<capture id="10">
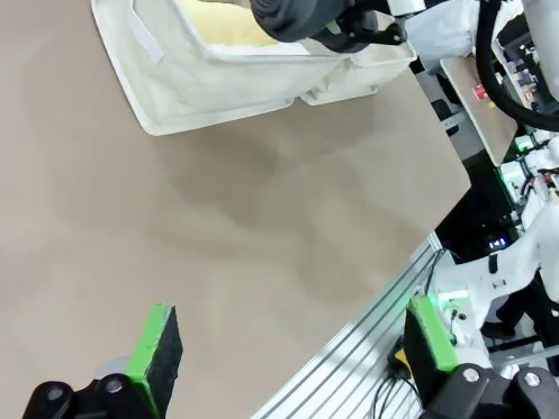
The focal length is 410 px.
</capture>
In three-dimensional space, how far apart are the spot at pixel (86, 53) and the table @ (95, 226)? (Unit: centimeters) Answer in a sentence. A string stretched from the spot at pixel (86, 53) to the table @ (95, 226) would measure 21.3 cm.
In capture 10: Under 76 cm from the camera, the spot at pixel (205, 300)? Yes.
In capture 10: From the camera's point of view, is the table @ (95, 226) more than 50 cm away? No.
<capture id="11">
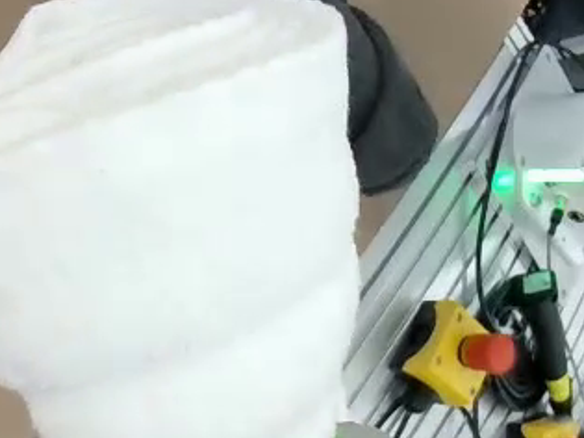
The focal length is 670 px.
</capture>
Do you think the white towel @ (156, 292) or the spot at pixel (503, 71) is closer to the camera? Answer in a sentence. Out of the white towel @ (156, 292) and the spot at pixel (503, 71), closest to the camera is the white towel @ (156, 292).
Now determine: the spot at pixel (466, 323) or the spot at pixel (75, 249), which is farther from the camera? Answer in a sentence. When the spot at pixel (466, 323) and the spot at pixel (75, 249) are compared by camera distance, the farther is the spot at pixel (466, 323).
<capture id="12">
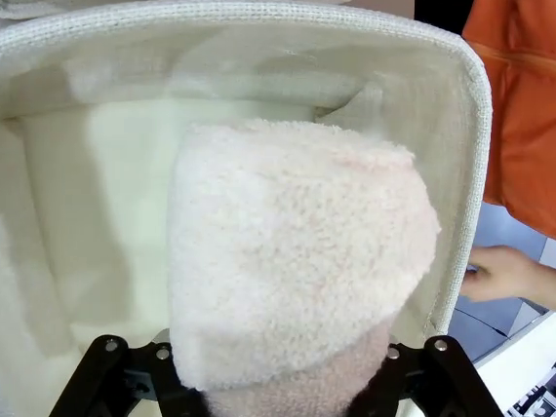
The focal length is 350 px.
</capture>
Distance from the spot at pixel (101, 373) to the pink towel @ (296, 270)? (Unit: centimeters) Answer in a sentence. Between the pink towel @ (296, 270) and the spot at pixel (101, 373), the distance is 6.1 cm.
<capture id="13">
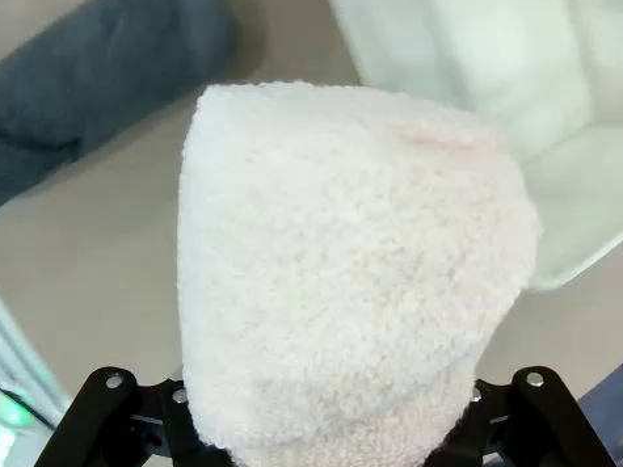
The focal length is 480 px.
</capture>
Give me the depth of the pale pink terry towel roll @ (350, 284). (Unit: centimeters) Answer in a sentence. Looking through the camera, the pale pink terry towel roll @ (350, 284) is about 8.0 cm away.
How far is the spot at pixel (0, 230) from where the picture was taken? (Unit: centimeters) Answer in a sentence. The distance between the lens and the spot at pixel (0, 230) is 29.2 cm.
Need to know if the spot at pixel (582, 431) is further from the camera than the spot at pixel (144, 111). No.
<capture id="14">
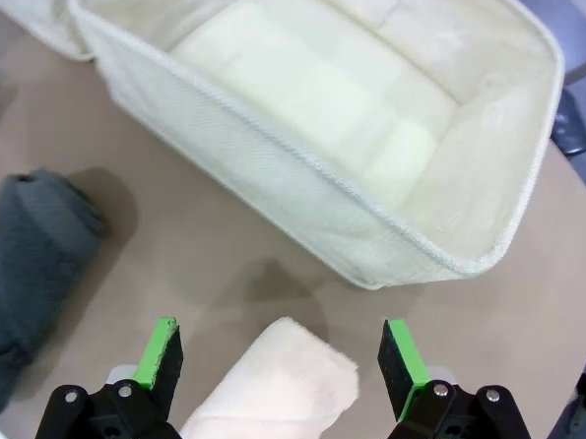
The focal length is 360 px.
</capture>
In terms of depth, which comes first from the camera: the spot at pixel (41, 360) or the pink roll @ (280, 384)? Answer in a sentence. Of the spot at pixel (41, 360) and the pink roll @ (280, 384), nearest the camera position is the pink roll @ (280, 384).
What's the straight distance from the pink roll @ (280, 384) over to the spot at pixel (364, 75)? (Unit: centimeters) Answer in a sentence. Taking depth into account, the pink roll @ (280, 384) and the spot at pixel (364, 75) are 25.5 cm apart.
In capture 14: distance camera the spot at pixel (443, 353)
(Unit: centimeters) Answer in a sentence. The distance from the camera to the spot at pixel (443, 353) is 27.4 cm.
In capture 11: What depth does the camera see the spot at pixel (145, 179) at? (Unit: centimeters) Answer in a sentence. The estimated depth of the spot at pixel (145, 179) from the camera is 8.1 cm.
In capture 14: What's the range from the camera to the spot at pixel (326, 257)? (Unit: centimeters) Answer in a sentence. The camera is separated from the spot at pixel (326, 257) by 26.4 cm.
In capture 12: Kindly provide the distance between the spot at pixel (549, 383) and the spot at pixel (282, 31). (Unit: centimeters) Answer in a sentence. The straight-line distance between the spot at pixel (549, 383) and the spot at pixel (282, 31) is 528.7 cm.
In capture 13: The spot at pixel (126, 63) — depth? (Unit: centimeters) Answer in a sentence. The distance from the camera to the spot at pixel (126, 63) comes out to 22.3 cm.
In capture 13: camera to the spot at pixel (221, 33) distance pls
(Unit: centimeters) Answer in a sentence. The estimated depth of the spot at pixel (221, 33) from the camera is 24.2 cm.
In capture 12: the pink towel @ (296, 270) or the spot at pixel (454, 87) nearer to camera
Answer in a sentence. Out of the pink towel @ (296, 270) and the spot at pixel (454, 87), closest to the camera is the pink towel @ (296, 270).
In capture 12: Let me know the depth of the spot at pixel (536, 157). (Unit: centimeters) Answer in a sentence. The z-distance from the camera to the spot at pixel (536, 157) is 31.0 cm.
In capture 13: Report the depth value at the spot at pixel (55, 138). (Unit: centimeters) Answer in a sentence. The depth of the spot at pixel (55, 138) is 23.4 cm.
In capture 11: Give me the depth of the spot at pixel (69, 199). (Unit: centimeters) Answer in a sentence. The distance from the camera to the spot at pixel (69, 199) is 7.9 cm.
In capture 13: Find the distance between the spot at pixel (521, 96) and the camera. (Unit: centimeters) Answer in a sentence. The estimated depth of the spot at pixel (521, 96) from the camera is 34.6 cm.
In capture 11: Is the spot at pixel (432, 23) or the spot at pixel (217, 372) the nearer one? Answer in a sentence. From the camera's viewpoint, the closer of the spot at pixel (432, 23) and the spot at pixel (217, 372) is the spot at pixel (217, 372).
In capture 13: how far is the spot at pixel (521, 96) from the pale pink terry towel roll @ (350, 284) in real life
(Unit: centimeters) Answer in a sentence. A straight line from the pale pink terry towel roll @ (350, 284) to the spot at pixel (521, 96) would be 33.4 cm long.
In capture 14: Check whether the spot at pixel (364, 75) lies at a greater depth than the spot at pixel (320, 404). Yes.
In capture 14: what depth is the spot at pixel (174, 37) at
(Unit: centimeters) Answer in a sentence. Along the camera's viewing axis, the spot at pixel (174, 37) is 26.5 cm out.
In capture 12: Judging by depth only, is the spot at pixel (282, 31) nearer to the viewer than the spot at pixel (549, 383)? Yes.
